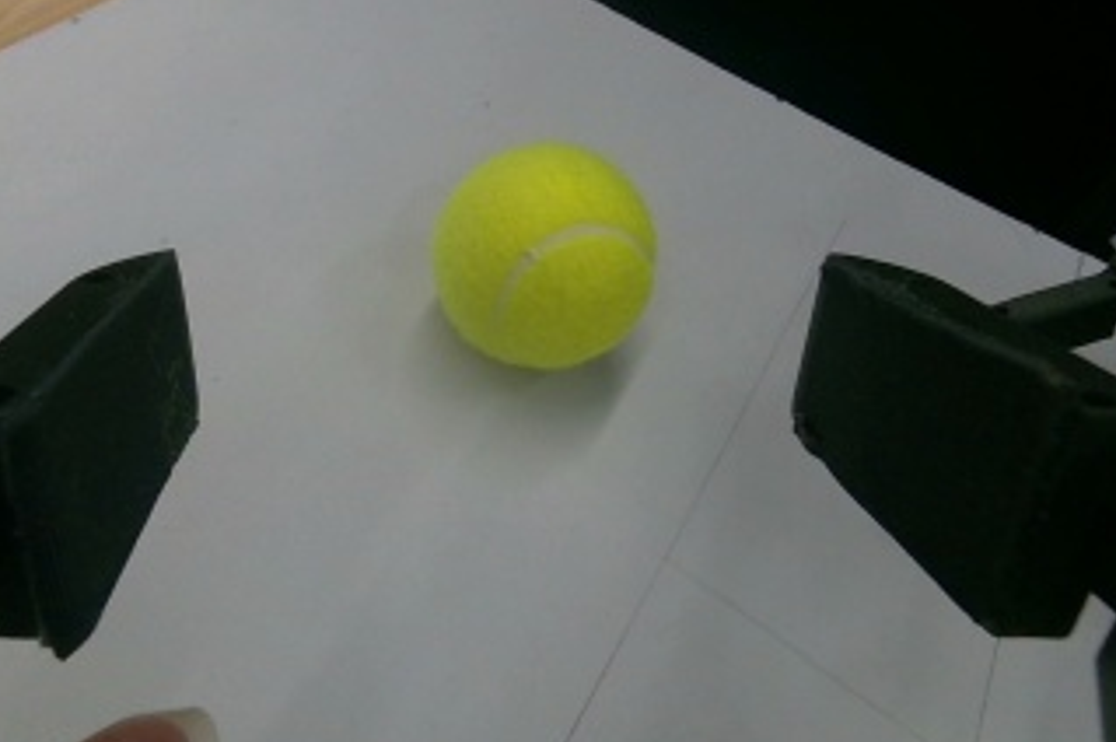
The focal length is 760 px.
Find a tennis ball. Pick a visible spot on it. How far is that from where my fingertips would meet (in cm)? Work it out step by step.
Where the fingertips would meet: at (481, 327), depth ≈ 10.8 cm
Tennis ball: at (547, 257), depth ≈ 19.8 cm
Ahead = object depth - fingertip depth = 19.8 - 10.8 = 9.0 cm
Right of the fingertips ≈ 2.1 cm
Down from the fingertips ≈ -2.2 cm
Straight-line distance = √(ahead² + right² + down²) = √(9.0² + 2.1² + (-2.2)²) = 9.5 cm
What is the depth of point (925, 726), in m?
0.20
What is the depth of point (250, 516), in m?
0.20
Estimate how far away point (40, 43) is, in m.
0.30
